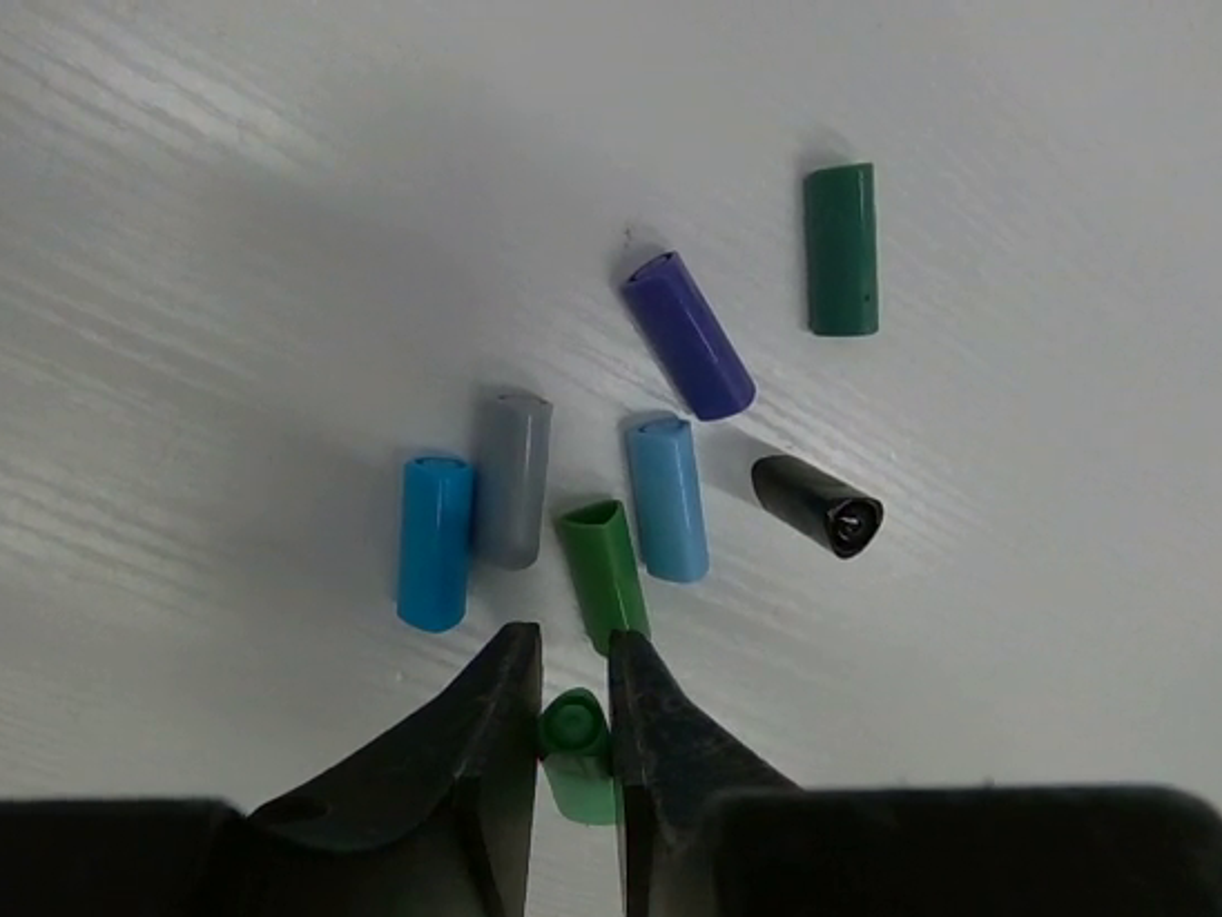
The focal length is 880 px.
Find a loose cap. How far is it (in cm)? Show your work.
Location: (665, 496)
Opposite edges: (655, 413), (676, 581)
Span in pixels = √((676 - 655)² + (581 - 413)²) = 169 px
True span ≈ 3.3 cm
Depth = focal length · true span / span in pixels = 880 · 3.3 / 169 = 17.2 cm
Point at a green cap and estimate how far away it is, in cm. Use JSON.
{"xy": [576, 764], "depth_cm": 14.0}
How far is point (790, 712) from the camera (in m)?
0.20
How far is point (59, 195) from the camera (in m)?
0.13
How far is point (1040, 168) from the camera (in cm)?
17.2
